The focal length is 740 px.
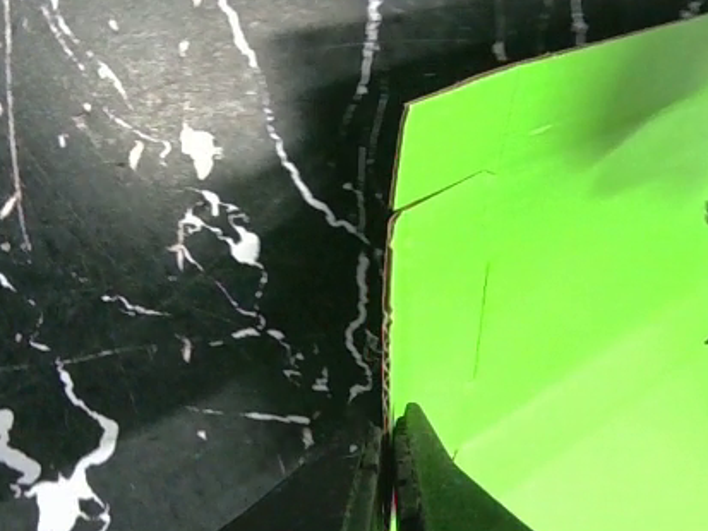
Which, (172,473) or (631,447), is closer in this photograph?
(172,473)

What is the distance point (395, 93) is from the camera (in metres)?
0.15

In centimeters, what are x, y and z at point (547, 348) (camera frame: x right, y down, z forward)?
(5.4, 2.3, 20.1)

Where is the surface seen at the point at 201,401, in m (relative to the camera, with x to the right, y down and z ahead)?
(-0.032, 0.029, 0.156)

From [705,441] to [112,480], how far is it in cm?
24.8

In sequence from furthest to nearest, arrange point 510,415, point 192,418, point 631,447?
point 631,447 → point 510,415 → point 192,418

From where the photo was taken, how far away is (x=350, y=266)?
0.16 m

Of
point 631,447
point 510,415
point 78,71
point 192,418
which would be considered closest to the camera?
point 78,71

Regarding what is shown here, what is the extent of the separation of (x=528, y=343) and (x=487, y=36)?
8.0cm

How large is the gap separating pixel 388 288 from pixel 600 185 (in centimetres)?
6.9

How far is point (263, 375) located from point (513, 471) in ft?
0.30

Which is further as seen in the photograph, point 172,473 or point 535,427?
point 535,427

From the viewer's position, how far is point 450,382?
7.01 inches

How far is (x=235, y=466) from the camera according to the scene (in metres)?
0.17

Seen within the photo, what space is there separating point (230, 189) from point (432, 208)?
0.04 m

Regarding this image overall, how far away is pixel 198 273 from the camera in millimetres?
143

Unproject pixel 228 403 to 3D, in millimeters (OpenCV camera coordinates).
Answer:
(-27, 30, 160)

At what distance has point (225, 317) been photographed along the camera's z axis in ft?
0.49

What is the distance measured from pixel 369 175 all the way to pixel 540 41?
0.05 m

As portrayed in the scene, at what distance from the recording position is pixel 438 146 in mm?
144

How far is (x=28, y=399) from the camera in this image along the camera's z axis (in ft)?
0.44

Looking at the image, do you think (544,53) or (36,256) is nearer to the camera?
(36,256)

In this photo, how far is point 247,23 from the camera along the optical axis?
12.9cm
